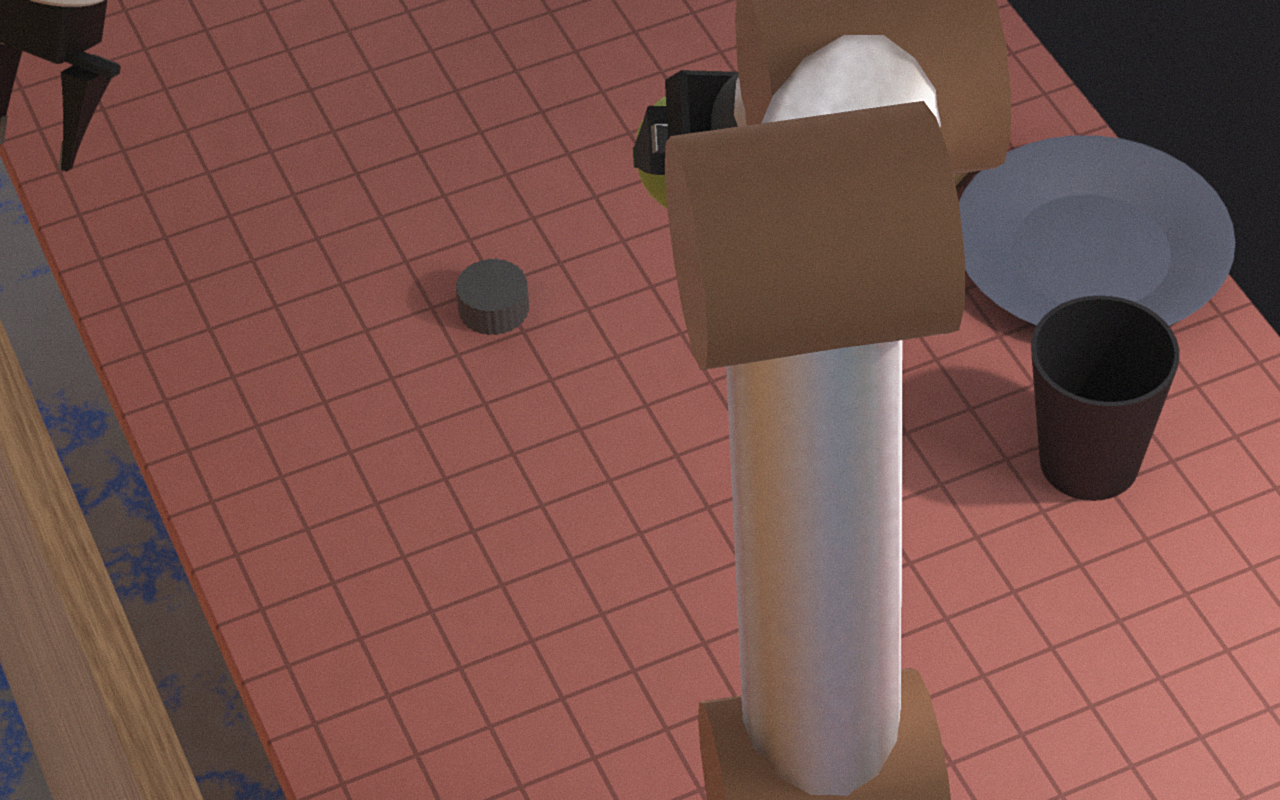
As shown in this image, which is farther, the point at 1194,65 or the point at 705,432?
the point at 1194,65

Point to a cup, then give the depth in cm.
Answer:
[1101, 369], 176.7 cm

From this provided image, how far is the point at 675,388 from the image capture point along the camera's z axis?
1.831 meters

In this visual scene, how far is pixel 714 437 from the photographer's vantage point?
1.805 metres

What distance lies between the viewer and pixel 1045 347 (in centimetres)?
173.4

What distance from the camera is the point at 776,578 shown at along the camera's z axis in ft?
4.306

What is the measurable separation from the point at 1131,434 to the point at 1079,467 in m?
0.043

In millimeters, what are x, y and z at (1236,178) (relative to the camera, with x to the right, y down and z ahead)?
(484, -180, 2381)

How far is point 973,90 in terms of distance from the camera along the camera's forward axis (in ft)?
4.292

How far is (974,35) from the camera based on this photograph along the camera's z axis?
4.286ft

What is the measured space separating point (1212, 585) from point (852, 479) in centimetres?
51.7

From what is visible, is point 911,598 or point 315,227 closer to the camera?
point 911,598

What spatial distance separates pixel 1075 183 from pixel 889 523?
2.212ft

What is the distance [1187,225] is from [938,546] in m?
0.306

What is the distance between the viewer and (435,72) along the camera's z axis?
2.024 metres

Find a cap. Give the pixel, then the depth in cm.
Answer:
[492, 296], 185.5 cm

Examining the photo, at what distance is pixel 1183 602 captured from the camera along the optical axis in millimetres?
1713

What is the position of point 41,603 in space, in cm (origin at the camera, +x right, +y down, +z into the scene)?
(-27.1, 9.2, 133.0)

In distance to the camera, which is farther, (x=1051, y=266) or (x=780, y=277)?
(x=1051, y=266)
